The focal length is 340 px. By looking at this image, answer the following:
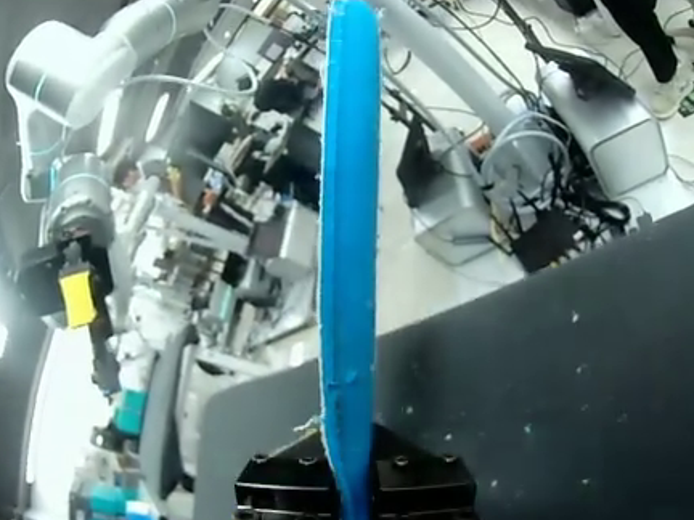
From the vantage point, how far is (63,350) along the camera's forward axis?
348.5 cm

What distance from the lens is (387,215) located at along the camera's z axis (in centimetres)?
178.1

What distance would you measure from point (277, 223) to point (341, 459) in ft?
6.803

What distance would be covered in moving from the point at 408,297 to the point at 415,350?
1.155 m

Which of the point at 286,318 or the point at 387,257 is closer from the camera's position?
the point at 387,257

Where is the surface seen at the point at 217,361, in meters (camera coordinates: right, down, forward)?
(-0.527, 0.400, 1.260)

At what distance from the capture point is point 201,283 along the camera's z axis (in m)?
3.904

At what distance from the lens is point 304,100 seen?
12.925 ft

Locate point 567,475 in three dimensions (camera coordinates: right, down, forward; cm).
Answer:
(10.8, 10.0, 11.3)

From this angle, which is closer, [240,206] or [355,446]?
[355,446]

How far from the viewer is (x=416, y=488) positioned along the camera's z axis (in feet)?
0.217

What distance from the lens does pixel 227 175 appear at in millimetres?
2147

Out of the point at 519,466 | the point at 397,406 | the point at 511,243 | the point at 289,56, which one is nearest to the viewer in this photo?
the point at 519,466

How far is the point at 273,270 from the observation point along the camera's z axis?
6.734 feet

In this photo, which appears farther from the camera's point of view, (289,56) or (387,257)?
(289,56)

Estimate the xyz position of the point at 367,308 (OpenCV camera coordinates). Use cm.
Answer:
(0.4, 1.0, 6.8)

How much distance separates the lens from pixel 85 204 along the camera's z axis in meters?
0.304

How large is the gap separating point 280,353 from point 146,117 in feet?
16.480

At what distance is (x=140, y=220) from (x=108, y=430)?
3.946m

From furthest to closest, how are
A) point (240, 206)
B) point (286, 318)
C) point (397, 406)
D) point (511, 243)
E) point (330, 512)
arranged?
point (240, 206), point (286, 318), point (511, 243), point (397, 406), point (330, 512)

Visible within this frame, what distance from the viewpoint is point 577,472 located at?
0.110 meters

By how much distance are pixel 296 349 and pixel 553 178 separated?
5.306 feet

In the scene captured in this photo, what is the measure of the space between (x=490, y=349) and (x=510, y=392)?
3.1 cm
